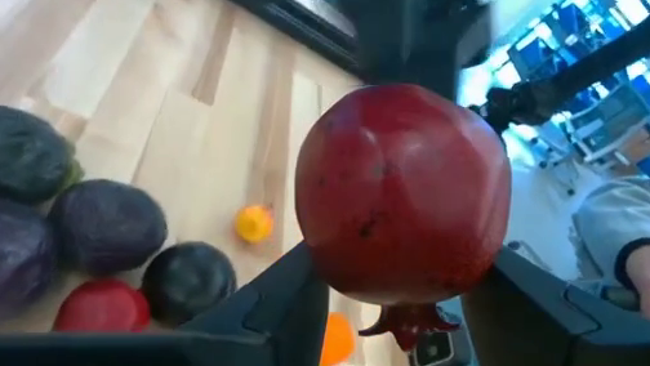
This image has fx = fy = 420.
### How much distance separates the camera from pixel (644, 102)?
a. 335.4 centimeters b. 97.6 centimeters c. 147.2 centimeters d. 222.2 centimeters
a.

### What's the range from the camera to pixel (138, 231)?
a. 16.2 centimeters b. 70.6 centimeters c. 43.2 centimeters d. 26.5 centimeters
d.

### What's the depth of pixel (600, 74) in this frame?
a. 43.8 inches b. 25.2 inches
b.

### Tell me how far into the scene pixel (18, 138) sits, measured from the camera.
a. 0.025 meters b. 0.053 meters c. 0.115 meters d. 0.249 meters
d.

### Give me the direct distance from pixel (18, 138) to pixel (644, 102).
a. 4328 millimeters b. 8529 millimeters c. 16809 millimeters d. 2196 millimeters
a.

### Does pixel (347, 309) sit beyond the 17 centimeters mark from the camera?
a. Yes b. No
a.

